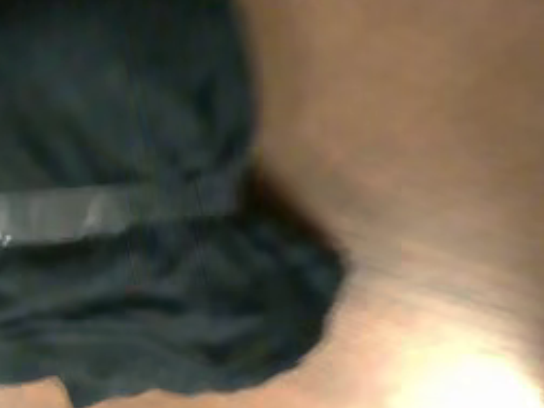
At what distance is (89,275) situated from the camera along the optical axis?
234 millimetres

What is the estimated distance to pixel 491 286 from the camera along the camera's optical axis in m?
0.278

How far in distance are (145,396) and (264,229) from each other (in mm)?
107

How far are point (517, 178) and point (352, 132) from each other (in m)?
0.064

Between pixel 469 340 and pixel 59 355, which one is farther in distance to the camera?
pixel 469 340

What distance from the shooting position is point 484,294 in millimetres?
280

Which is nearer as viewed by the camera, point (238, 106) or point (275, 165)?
point (238, 106)

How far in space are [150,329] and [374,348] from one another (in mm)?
100

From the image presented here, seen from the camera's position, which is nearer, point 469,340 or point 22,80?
point 22,80

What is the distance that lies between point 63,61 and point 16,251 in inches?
2.58

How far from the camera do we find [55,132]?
0.735 ft

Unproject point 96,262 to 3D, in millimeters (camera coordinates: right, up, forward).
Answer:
(-59, -20, 233)

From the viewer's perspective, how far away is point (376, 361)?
0.292 metres

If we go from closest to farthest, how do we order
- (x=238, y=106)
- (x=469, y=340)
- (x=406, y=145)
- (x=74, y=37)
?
(x=74, y=37) < (x=238, y=106) < (x=406, y=145) < (x=469, y=340)

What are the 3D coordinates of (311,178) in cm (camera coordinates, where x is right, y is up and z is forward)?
(1.5, 0.9, 26.5)

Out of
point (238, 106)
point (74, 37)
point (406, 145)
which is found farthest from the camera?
point (406, 145)

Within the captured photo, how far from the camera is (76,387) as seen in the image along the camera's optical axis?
0.885ft

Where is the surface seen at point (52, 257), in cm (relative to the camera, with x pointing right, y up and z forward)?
(-7.4, -1.8, 23.4)

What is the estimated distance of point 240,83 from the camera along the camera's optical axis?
0.773 feet

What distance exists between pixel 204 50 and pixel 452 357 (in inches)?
6.37

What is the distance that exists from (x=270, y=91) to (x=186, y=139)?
0.132 feet

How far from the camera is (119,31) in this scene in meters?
0.218

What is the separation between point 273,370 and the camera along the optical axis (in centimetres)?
25.3
